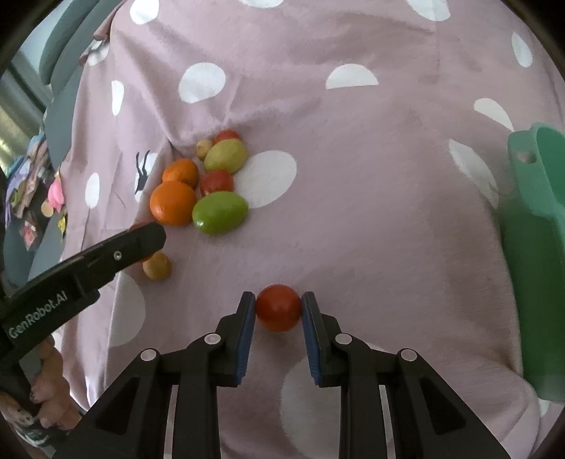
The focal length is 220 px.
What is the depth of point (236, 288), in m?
0.15
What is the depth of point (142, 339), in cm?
14.2
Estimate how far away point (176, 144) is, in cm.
22.0
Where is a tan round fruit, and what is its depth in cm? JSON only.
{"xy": [158, 267], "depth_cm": 15.9}
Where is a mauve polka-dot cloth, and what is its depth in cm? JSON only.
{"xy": [375, 115], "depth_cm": 16.2}
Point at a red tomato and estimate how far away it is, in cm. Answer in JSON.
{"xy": [277, 305], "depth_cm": 10.5}
